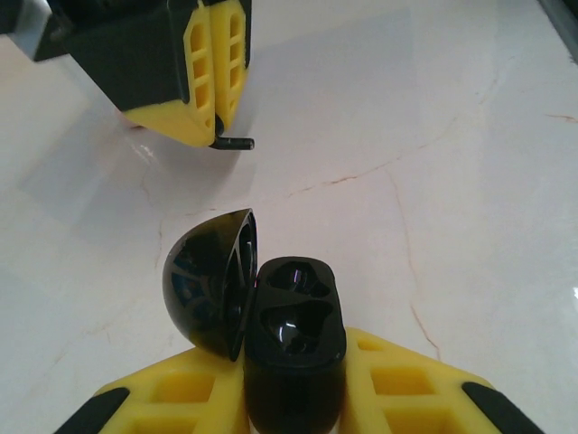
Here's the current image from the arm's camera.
I need the depth offset of the earbud at (233, 142) relative to the case at (293, 353), please. Answer in a sentence.

I'd say 109 millimeters.

Compare the point at (75, 237) with the point at (255, 44): which one is closer to the camera? Answer in a sentence.

The point at (75, 237) sits closer.

Give me the range from the camera to the point at (53, 417). Tell me briefly.

Close to 153 millimeters.

Guess how far the point at (465, 361) is from the lens. Tell me briefly.

About 114 millimeters.

